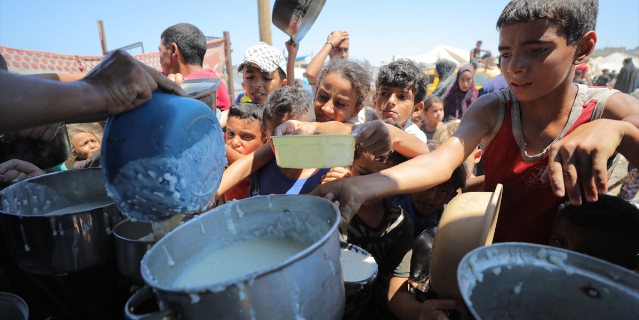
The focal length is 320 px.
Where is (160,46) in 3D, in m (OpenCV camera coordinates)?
(-1.69, -1.21, 3.44)

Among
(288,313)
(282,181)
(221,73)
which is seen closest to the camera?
(288,313)

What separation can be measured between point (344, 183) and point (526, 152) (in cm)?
94

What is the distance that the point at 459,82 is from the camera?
5.69 meters

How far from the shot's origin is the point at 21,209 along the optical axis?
1354mm

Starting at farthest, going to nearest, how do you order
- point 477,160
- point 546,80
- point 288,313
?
point 477,160 → point 546,80 → point 288,313

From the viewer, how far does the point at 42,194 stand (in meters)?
1.46

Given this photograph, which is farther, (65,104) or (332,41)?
(332,41)

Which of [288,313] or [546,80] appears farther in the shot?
[546,80]

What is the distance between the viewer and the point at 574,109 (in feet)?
4.78

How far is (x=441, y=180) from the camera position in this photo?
4.94 ft

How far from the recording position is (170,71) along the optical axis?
3525 mm

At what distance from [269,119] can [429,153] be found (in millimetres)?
1238

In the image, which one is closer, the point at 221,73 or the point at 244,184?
the point at 244,184

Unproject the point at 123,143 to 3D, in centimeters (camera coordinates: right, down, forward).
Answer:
(-54, -4, 89)

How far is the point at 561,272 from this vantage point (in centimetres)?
79

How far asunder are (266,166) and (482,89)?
3849 millimetres

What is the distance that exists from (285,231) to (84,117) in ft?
2.22

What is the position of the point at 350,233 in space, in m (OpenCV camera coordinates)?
(0.17, 0.42, 1.83)

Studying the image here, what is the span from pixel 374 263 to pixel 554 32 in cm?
119

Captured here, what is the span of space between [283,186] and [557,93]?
5.18 feet

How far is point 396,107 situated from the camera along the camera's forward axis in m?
2.55

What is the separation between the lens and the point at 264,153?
2.25m
